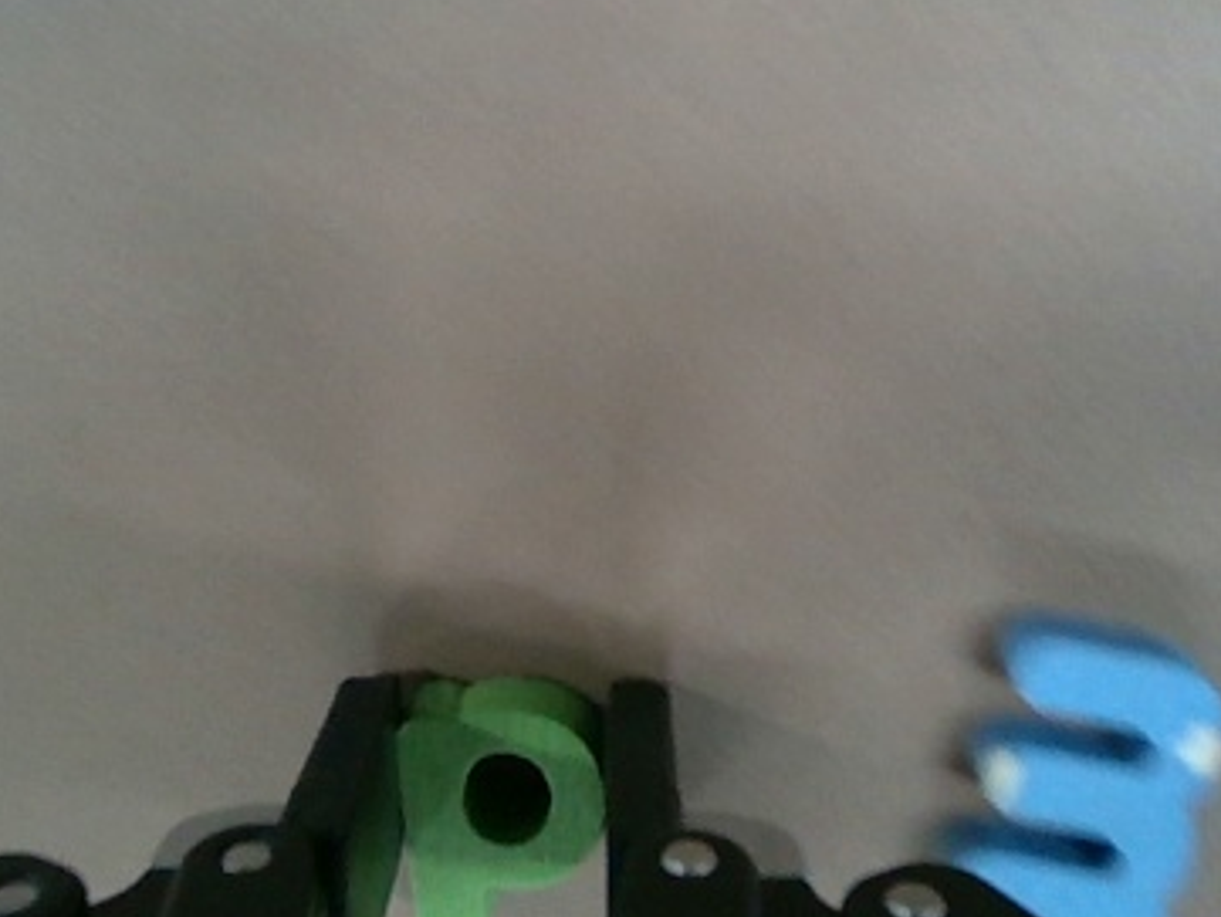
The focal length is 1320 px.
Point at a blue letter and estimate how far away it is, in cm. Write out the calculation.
Pixel: (1090, 790)
Edge pixels: (965, 750), (1199, 818)
Span in pixels = sqrt((1199 - 965)**2 + (818 - 750)**2) = 244 px
True span ~ 2.6 cm
Depth = focal length * true span / span in pixels = 1320 * 2.6 / 244 = 14.1 cm
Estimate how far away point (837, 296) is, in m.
0.143
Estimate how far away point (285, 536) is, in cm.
15.5
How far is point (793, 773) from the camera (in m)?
0.156
